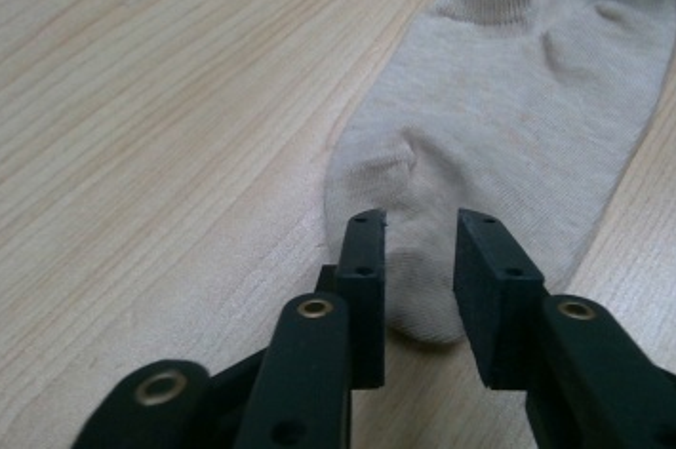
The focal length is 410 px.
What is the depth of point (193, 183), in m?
0.131
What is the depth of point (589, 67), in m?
0.138
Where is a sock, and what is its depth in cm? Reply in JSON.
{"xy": [497, 124], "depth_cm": 13.5}
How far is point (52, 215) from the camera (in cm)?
12.8
